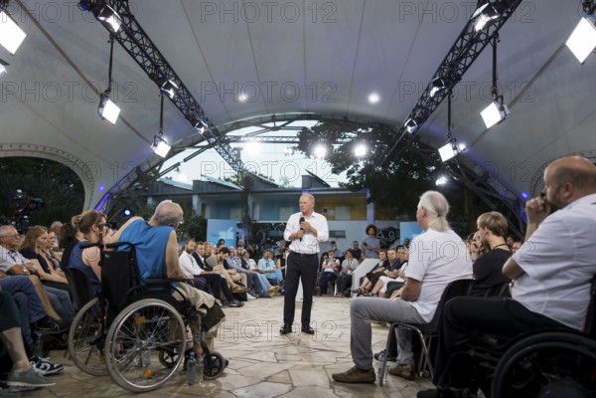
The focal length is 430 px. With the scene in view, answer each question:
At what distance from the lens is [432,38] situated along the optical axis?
6.52 metres

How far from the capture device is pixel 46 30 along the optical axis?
222 inches

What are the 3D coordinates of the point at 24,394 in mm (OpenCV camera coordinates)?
(-1427, 1018, 2223)

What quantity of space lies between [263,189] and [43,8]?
42.9 ft

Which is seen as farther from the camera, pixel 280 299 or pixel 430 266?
pixel 280 299

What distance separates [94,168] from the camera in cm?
937

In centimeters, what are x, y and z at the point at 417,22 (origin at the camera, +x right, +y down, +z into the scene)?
(175, -257, 621)

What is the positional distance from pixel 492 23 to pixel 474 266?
403 cm

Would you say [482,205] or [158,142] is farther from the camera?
[482,205]

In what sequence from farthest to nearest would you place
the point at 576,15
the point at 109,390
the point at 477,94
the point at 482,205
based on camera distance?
the point at 482,205, the point at 477,94, the point at 576,15, the point at 109,390

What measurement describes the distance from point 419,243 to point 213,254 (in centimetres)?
607

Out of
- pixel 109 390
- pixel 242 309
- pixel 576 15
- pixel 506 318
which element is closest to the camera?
pixel 506 318

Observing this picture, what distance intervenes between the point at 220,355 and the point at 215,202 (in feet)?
57.3

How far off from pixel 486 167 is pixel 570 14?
5.10 m

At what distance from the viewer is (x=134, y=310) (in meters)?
2.21

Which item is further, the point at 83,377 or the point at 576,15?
the point at 576,15

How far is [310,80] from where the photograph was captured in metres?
8.81

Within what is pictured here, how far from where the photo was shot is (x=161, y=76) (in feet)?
23.2

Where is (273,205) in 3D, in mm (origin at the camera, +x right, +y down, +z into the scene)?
(-1078, 286, 18875)

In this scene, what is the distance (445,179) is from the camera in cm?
1233

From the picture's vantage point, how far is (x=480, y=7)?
5.15 meters

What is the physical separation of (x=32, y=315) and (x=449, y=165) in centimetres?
1059

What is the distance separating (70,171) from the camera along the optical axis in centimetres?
1652
